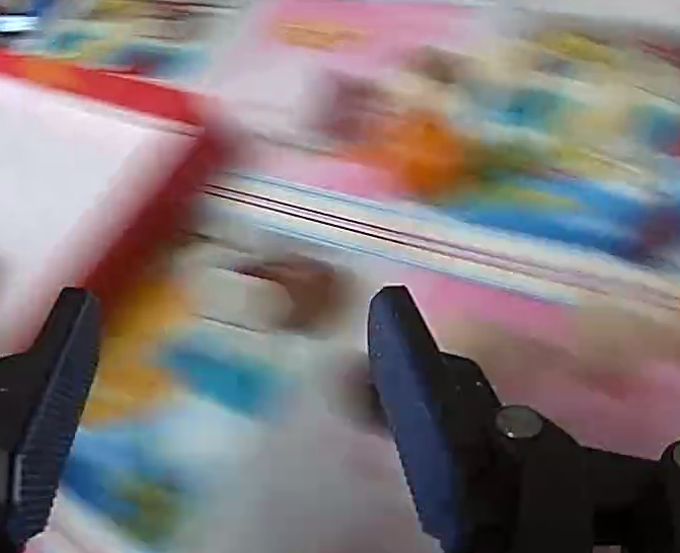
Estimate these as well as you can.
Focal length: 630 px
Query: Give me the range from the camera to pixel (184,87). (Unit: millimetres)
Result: 306
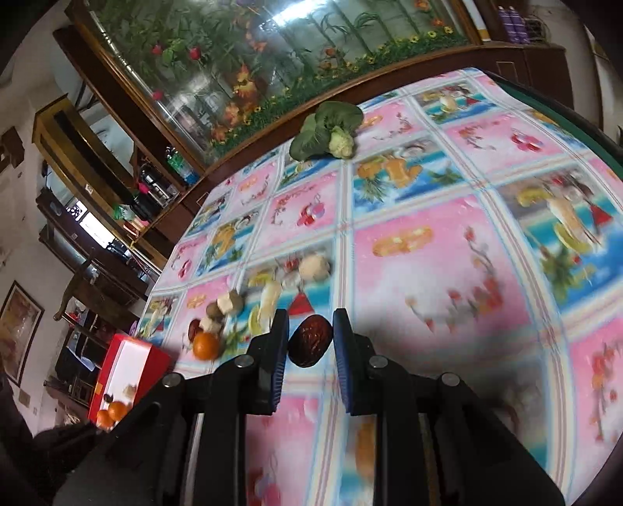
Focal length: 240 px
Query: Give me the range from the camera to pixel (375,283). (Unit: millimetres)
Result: 180
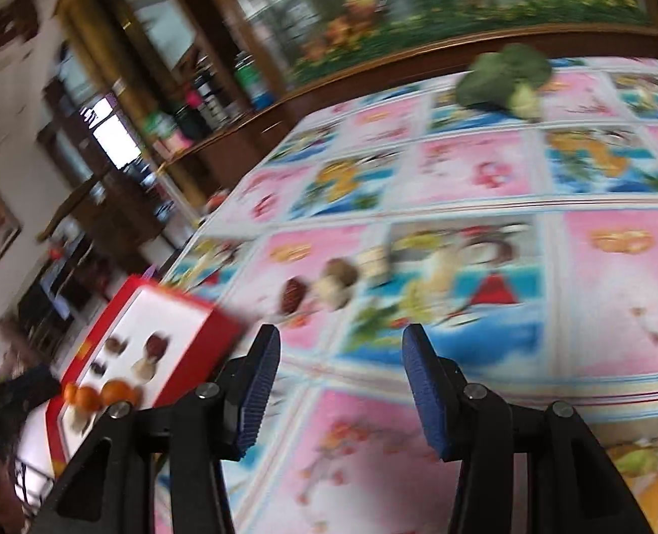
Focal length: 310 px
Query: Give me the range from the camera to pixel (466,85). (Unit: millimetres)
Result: 313
